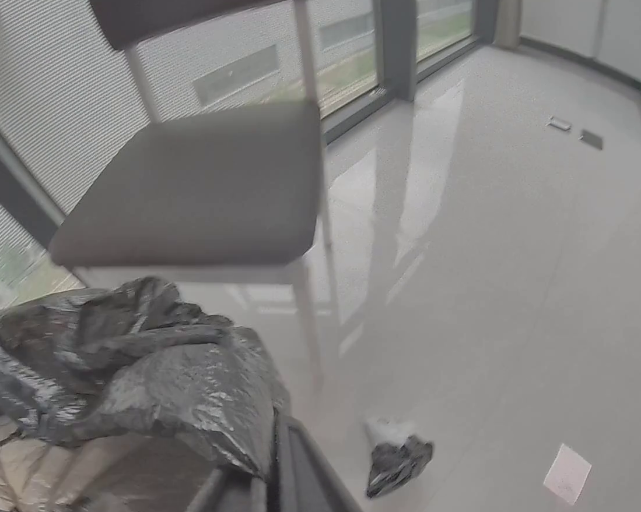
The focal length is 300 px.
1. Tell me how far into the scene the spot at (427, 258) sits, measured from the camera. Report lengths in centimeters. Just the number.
80.0
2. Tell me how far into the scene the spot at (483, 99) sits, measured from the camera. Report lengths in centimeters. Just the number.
140.1
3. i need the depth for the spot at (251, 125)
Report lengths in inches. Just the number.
17.3
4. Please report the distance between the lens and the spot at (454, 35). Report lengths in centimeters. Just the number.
176.6
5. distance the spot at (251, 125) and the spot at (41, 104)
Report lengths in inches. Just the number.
20.1
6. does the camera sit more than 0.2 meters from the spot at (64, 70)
yes
